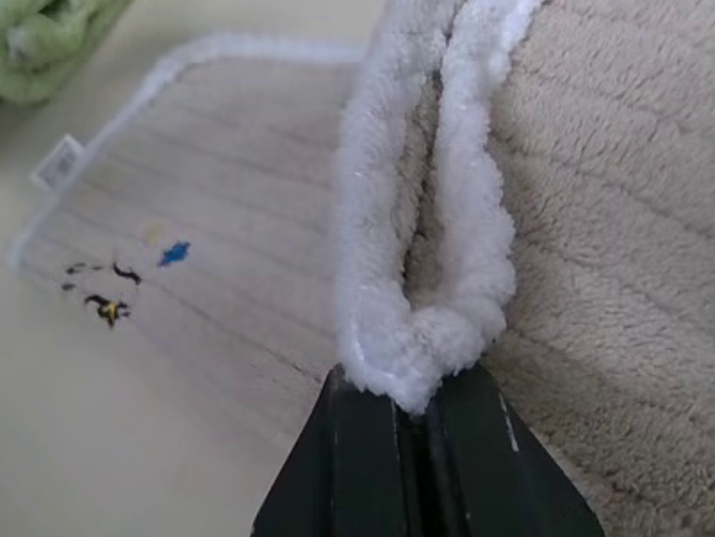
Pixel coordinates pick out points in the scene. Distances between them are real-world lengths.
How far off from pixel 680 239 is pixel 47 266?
0.23 metres

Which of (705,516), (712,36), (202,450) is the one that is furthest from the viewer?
(202,450)

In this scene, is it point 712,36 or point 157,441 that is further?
point 157,441

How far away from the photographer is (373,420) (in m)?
0.07

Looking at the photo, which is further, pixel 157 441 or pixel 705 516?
pixel 157 441

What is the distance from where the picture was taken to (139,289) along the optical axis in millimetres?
223

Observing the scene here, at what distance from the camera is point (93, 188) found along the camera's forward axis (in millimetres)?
267

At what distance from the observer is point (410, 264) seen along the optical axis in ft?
0.31

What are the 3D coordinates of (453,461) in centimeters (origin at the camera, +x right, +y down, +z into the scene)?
(0.9, 1.8, 6.5)

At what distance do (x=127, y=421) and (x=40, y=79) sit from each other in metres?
0.23

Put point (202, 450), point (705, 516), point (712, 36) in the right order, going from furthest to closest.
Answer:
1. point (202, 450)
2. point (712, 36)
3. point (705, 516)

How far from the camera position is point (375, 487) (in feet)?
0.21

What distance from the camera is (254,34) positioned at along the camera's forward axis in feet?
0.93

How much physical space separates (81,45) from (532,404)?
339mm

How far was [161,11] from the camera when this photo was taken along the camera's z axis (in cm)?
34.6

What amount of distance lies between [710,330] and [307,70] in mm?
176

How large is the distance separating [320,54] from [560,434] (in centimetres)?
18.1

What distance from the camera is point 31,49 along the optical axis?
34.2 centimetres

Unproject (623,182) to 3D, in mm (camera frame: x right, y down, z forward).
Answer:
(40, -13, 108)

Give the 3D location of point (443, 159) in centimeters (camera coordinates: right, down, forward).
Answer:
(1.3, -1.6, 10.6)

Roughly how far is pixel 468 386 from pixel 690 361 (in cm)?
3.6

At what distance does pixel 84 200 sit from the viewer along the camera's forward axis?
26.7 centimetres

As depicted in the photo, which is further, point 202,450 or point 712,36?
point 202,450
